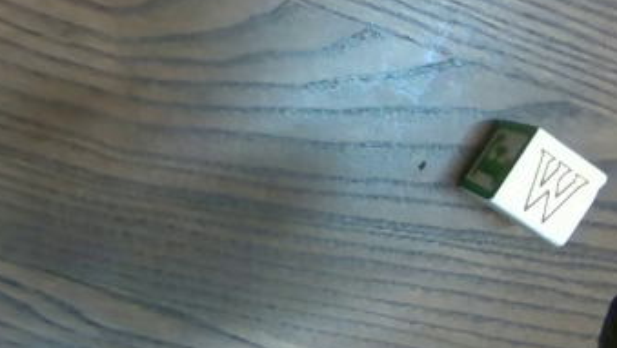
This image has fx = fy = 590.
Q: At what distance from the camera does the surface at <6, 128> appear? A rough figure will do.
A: 202 mm
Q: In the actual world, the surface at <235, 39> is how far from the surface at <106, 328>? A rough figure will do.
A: 115 mm
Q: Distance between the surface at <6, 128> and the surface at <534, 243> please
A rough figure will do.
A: 201 mm
